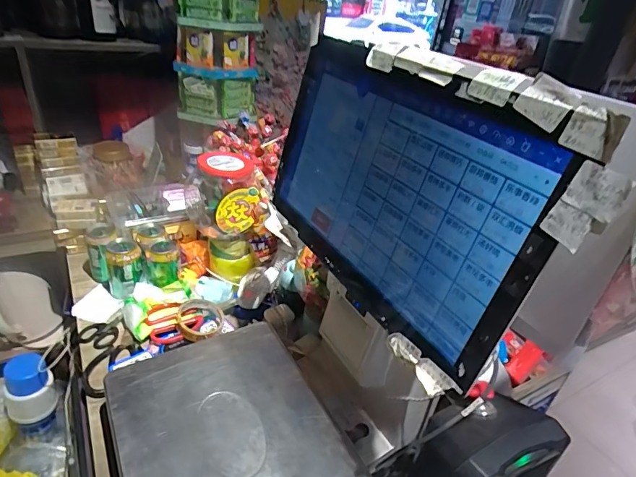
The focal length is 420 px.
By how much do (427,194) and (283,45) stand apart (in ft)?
3.244

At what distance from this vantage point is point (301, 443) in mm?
541

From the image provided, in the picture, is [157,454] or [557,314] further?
[157,454]

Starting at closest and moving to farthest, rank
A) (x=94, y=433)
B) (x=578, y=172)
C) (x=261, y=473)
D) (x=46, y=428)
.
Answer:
(x=578, y=172)
(x=261, y=473)
(x=94, y=433)
(x=46, y=428)

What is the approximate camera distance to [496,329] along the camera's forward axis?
332mm

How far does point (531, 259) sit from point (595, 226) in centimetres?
4.9

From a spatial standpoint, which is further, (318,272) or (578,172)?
(318,272)

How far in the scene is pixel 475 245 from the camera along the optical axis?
1.143 feet

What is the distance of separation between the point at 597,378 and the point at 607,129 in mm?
2107

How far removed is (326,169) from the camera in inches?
20.48

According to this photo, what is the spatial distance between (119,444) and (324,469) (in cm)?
25.2

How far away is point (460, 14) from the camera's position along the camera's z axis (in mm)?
2247

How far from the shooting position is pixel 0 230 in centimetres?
105.6

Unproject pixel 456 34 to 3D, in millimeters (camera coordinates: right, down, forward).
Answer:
(753, -1111, 2301)

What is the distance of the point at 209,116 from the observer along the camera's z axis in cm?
105.5

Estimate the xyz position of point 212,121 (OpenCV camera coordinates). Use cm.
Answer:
(-26.4, -29.3, 105.5)

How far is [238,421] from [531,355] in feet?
1.492

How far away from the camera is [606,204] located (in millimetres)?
267

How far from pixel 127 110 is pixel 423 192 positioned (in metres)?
1.207

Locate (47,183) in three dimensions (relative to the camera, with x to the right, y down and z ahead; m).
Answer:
(-0.743, -0.152, 1.161)

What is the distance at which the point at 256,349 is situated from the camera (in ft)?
2.177

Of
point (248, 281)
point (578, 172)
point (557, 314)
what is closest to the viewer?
point (578, 172)
